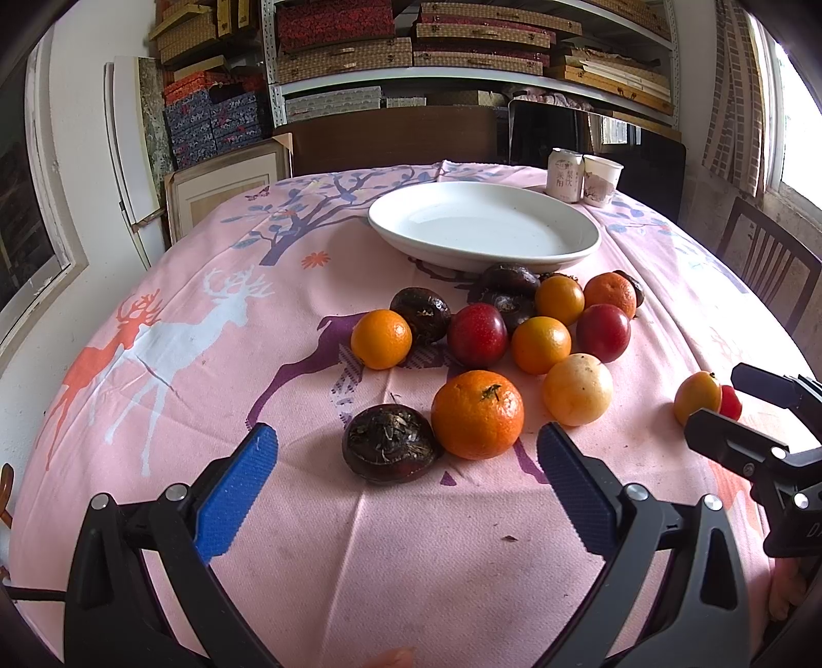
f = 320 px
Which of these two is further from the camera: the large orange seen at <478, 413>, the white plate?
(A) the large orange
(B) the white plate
(B) the white plate
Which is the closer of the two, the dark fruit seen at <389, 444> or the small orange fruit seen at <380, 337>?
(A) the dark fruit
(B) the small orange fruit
(A) the dark fruit
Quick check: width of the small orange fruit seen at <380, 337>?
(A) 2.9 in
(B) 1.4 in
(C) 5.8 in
(B) 1.4 in
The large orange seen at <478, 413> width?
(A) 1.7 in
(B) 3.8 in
(A) 1.7 in
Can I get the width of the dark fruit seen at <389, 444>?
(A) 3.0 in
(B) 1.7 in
(B) 1.7 in
